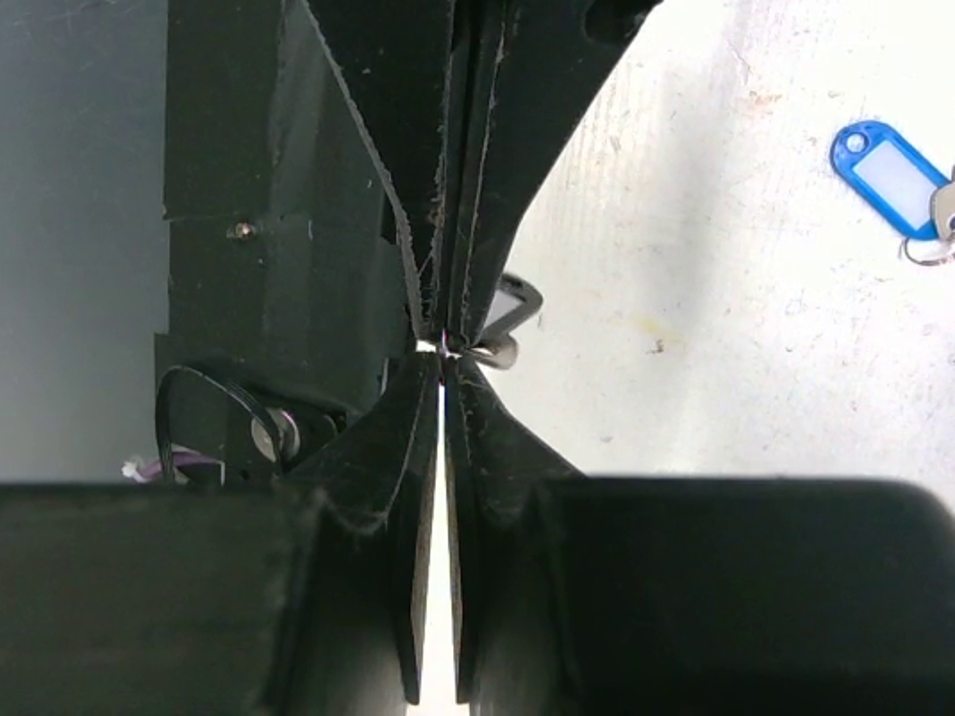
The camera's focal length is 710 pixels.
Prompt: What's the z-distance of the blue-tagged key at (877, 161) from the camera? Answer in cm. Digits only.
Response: 24.1

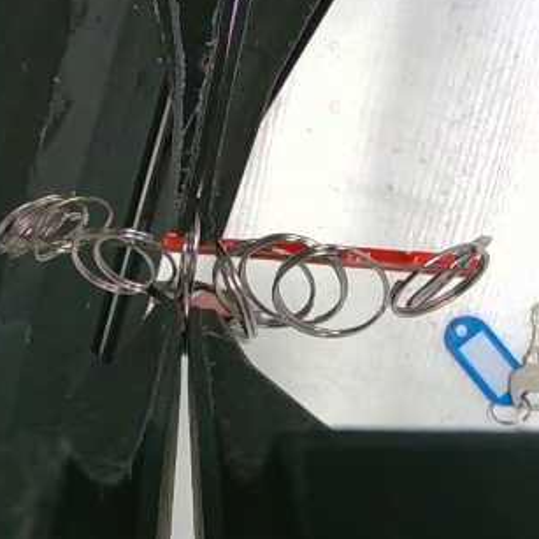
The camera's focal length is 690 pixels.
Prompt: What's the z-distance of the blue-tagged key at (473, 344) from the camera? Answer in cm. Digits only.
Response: 33.7

